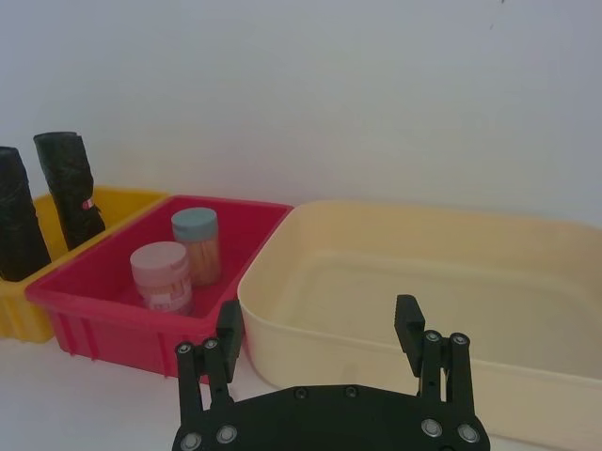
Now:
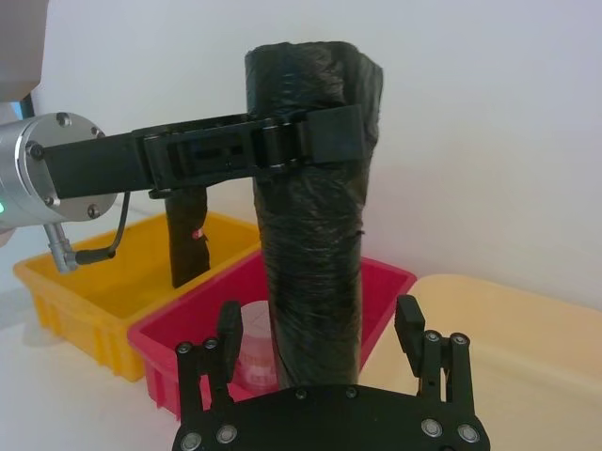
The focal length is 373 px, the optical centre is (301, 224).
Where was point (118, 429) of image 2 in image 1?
[34, 380]
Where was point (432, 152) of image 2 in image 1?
[293, 99]
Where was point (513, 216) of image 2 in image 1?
[365, 145]
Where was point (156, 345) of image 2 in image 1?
[57, 294]
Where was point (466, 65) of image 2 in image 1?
[306, 18]
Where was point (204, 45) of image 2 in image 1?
[59, 16]
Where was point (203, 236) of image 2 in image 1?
[93, 206]
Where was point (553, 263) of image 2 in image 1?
[400, 179]
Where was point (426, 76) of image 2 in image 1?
[276, 31]
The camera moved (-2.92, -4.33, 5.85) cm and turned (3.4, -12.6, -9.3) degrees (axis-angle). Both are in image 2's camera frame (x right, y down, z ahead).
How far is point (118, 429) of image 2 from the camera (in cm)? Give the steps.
Same point in image 1: (34, 380)
Lens distortion: small
Without the rotation = (34, 380) rotated by (-3.4, 12.6, 9.3) degrees = (118, 350)
Shift in y = 350 − 429 = -79 px
Pixels from centre = 350 − 224 = 126 px
Depth = (focal length × move down − pixels from centre × move ahead) / shift = (373 × (-4.33) − 126 × 5.85) / (-79) = (-1615.09 − 737.1) / (-79) = -2352.19 / (-79) = 29.8 cm
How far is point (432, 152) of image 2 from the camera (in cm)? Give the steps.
Same point in image 1: (293, 99)
Lens distortion: small
Without the rotation = (293, 99) rotated by (-3.4, 12.6, 9.3) degrees = (394, 127)
Shift in x = 394 − 432 = -38 px
Pixels from centre = 394 − 301 = 93 px
Depth = (focal length × move right − pixels from centre × move ahead) / shift = (373 × (-2.92) − 93 × 5.85) / (-38) = (-1089.16 − 544.05) / (-38) = -1633.21 / (-38) = 43.0 cm
